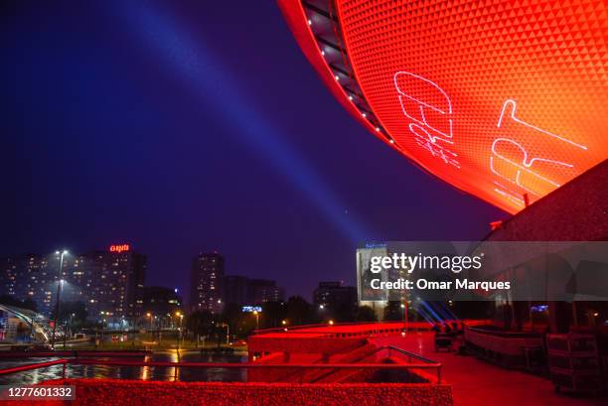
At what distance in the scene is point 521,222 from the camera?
1839 cm

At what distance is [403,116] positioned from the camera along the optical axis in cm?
2319

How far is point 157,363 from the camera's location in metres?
7.25

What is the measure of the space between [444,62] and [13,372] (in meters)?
16.6

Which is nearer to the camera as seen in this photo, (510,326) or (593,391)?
(593,391)

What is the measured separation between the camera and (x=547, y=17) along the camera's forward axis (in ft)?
44.6

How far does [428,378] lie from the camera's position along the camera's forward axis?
7824mm

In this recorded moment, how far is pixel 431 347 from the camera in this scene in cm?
2184

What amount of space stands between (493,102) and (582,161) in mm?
4675

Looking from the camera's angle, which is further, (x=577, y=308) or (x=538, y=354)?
(x=577, y=308)

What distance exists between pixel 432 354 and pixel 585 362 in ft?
33.6

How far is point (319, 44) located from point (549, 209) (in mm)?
12551

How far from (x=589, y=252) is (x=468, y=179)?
63.6ft

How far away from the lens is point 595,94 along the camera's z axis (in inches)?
600

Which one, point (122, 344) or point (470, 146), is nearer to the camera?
point (470, 146)

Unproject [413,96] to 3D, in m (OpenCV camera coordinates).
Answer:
(5.06, -4.90, 20.19)

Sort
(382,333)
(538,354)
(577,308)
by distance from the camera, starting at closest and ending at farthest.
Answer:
(538,354) < (577,308) < (382,333)

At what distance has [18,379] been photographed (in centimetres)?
2114

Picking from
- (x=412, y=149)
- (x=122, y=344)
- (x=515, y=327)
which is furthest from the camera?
(x=122, y=344)

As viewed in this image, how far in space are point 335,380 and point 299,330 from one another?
1725 cm

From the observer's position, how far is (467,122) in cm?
2031

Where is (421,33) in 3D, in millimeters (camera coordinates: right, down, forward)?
(4340, -6263, 16141)

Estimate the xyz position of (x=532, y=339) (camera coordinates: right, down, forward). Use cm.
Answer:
(641, 385, 1230)
